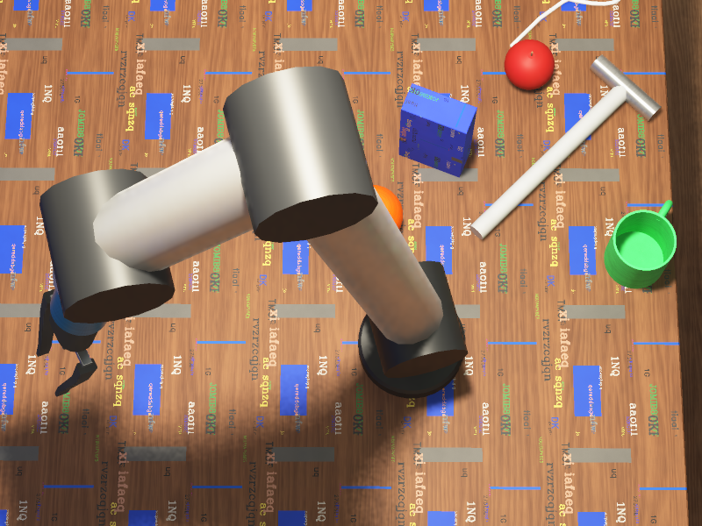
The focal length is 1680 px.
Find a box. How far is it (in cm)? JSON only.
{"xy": [436, 130], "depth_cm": 215.5}
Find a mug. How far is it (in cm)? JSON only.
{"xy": [641, 247], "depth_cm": 225.4}
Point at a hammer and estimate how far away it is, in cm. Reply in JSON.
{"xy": [570, 141], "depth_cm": 227.5}
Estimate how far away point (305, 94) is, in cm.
138.6
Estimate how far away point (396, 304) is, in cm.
182.6
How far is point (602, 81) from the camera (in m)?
2.33
